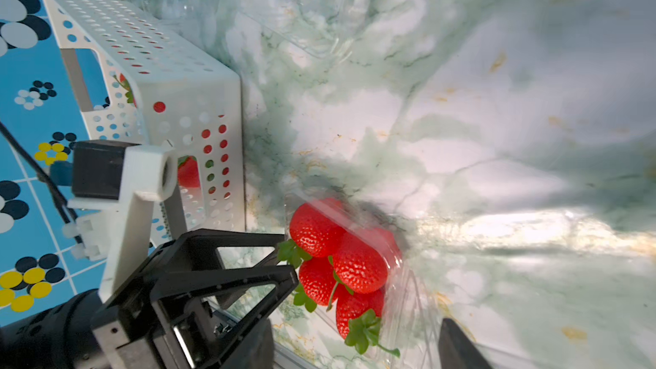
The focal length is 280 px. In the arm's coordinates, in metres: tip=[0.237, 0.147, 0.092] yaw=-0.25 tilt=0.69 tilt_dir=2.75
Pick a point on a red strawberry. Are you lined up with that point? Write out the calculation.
Red strawberry: at (316, 233)
Where the gripper would land, going straight down: (445, 228)
Gap right in the image ≈ -0.076 m
Gap up in the image ≈ -0.021 m
Image right, in the arm's axes = (cos(yaw), sin(yaw)) = (cos(-0.25), sin(-0.25)) = (0.969, -0.247)
Image up, in the arm's axes = (-sin(yaw), cos(yaw)) = (0.247, 0.969)
Move = gap right × image right + gap up × image up = -0.076 × (0.969, -0.247) + (-0.021) × (0.247, 0.969) = (-0.079, -0.002) m
Goal = tip + move = (0.237, 0.147) + (-0.079, -0.002) = (0.158, 0.145) m
Length of the move = √((-0.079)² + (-0.002)²) = 0.079 m
Lined up (within 0.02 m)? 0.079 ≥ 0.02, so no
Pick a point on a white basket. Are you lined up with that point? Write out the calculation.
White basket: at (173, 76)
Where the gripper would land, going straight down: (445, 228)
Gap right in the image ≈ -0.188 m
Gap up in the image ≈ 0.069 m
Image right, in the arm's axes = (cos(yaw), sin(yaw)) = (cos(-0.25), sin(-0.25)) = (0.969, -0.247)
Image up, in the arm's axes = (-sin(yaw), cos(yaw)) = (0.247, 0.969)
Move = gap right × image right + gap up × image up = -0.188 × (0.969, -0.247) + 0.069 × (0.247, 0.969) = (-0.165, 0.113) m
Goal = tip + move = (0.237, 0.147) + (-0.165, 0.113) = (0.072, 0.260) m
Length of the move = √((-0.165)² + 0.113²) = 0.200 m
Lined up (within 0.02 m)? 0.200 ≥ 0.02, so no
